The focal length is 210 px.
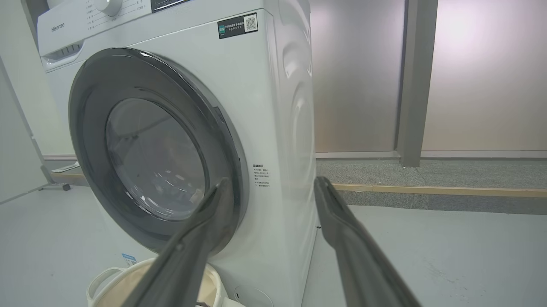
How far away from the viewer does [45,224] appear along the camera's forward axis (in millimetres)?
1233

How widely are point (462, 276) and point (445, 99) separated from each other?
0.838 meters

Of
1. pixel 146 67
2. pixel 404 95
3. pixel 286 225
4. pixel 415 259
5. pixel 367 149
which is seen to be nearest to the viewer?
pixel 146 67

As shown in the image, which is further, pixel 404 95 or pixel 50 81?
pixel 404 95

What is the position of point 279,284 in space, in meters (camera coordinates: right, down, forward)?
(0.017, 0.309, 0.486)

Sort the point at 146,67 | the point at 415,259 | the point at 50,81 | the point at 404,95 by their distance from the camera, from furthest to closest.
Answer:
the point at 404,95 → the point at 415,259 → the point at 50,81 → the point at 146,67

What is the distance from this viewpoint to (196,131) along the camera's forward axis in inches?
15.32

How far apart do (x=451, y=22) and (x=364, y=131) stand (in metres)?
0.632

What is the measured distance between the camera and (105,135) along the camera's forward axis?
51.6 cm

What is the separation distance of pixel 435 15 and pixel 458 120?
0.532 meters

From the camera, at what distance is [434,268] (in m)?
0.666

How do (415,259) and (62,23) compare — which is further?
(415,259)

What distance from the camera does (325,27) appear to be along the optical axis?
3.588 ft

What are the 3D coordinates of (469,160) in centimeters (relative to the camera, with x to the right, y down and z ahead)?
(106.4, 4.8, 109.7)

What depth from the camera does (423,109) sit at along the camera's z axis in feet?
3.408

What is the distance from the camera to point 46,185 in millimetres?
1750

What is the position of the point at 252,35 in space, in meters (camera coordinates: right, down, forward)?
(-0.031, -0.184, 0.327)

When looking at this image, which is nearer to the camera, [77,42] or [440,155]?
[77,42]

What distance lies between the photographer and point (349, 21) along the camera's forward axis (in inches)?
41.57

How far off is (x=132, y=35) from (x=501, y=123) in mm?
1560

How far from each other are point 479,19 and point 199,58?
1.230 m

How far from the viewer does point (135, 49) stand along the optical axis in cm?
36.8

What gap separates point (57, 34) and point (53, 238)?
1.191 meters
